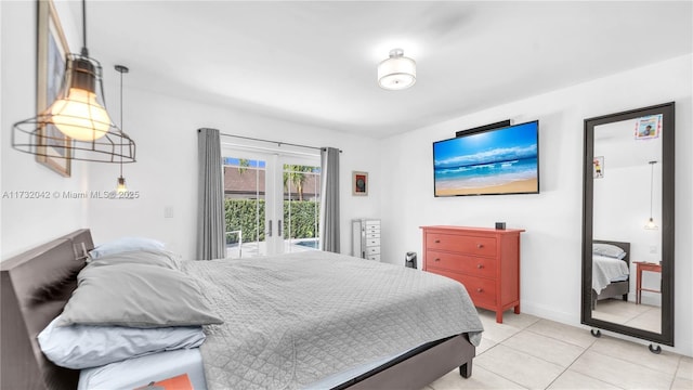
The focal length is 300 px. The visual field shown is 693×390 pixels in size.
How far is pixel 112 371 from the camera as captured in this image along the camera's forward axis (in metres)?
1.01

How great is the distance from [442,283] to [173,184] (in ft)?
10.1

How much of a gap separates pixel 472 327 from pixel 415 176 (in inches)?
123

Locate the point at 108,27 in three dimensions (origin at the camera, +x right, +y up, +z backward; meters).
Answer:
(-1.69, 1.19, -2.14)

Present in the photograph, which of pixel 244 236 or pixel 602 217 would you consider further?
pixel 244 236

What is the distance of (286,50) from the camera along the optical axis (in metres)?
2.44

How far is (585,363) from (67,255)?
3.54 meters

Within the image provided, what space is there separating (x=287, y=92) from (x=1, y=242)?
271 centimetres

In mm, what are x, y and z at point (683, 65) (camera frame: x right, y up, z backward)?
(2886, 1107, -2576)

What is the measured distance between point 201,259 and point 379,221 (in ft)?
9.48

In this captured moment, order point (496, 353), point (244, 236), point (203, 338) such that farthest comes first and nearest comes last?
1. point (244, 236)
2. point (496, 353)
3. point (203, 338)

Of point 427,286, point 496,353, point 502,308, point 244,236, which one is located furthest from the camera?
point 244,236

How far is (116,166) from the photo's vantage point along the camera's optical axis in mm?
3170

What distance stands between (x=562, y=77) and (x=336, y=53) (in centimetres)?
228

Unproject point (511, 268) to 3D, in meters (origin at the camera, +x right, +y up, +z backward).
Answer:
(1.88, -0.83, -3.43)

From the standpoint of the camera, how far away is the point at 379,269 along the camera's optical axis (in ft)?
8.26

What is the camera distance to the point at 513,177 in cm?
358

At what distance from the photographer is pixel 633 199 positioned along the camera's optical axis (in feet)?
9.00

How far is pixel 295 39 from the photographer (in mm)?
2285

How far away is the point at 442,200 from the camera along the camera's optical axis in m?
4.47

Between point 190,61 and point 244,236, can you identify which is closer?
point 190,61

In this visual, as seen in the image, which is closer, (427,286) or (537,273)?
(427,286)

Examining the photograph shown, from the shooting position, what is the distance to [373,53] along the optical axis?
2.49 m
